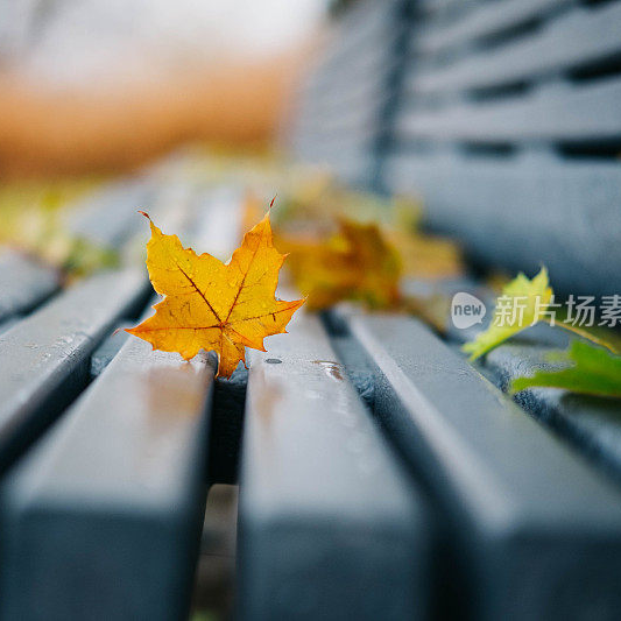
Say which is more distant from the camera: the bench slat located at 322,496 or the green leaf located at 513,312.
It would be the green leaf.
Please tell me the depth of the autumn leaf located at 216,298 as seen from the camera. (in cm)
Looks like 36.8 cm.
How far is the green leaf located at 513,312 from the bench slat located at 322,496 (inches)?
About 7.6 in, straight-line.
